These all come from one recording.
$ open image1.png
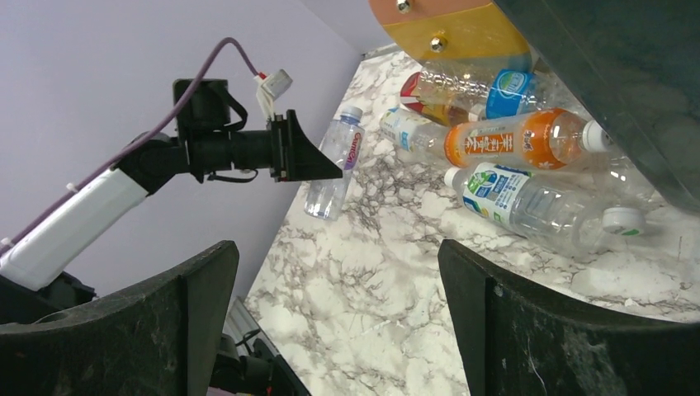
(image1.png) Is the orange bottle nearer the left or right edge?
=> Right.
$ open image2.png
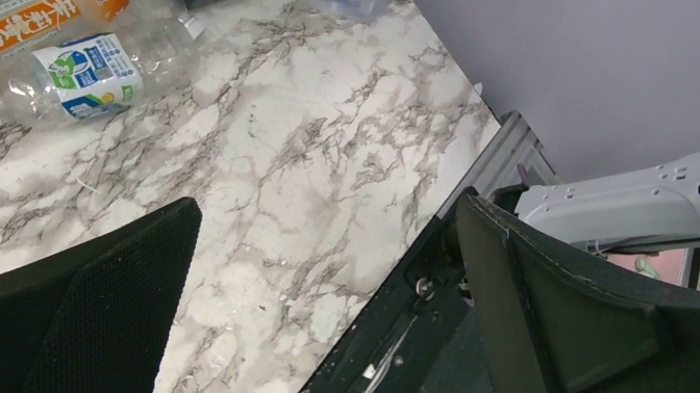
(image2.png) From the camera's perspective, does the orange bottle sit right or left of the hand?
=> Left.
